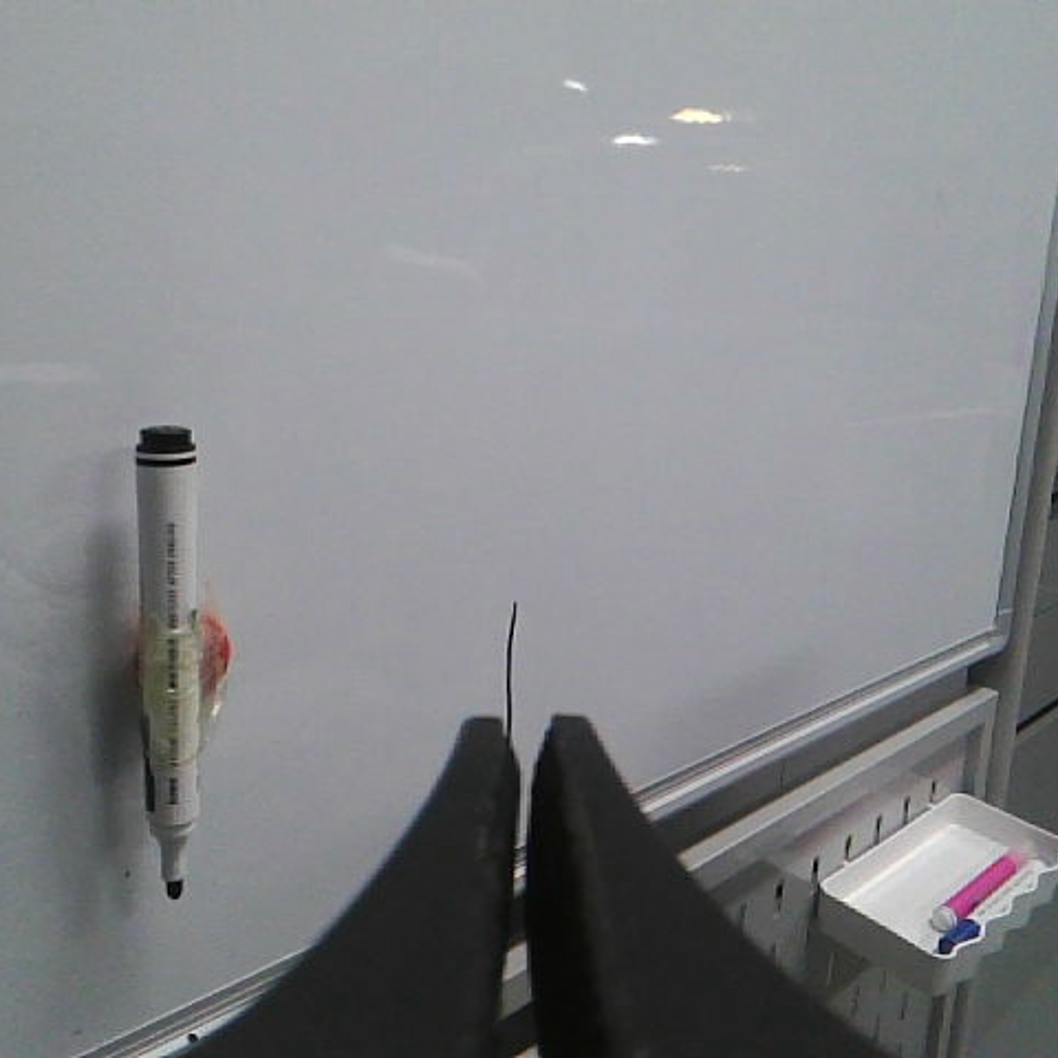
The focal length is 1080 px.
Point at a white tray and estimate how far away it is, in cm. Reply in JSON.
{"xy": [882, 898], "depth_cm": 68.7}
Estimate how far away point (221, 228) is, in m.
0.312
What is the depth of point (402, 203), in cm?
35.4
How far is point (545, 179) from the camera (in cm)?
39.8
